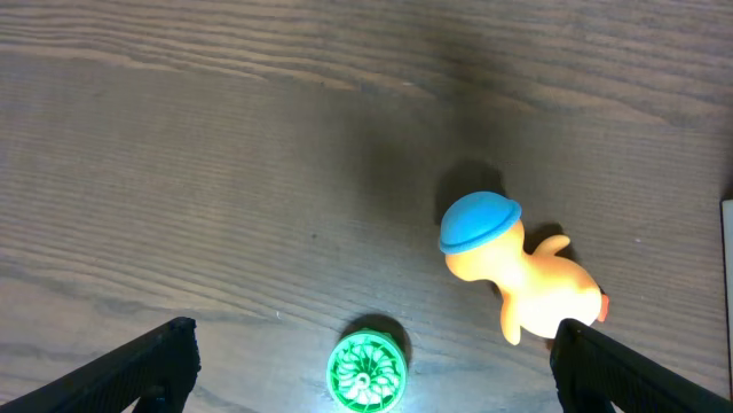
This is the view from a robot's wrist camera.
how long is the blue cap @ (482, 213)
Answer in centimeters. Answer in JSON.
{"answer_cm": 4.7}

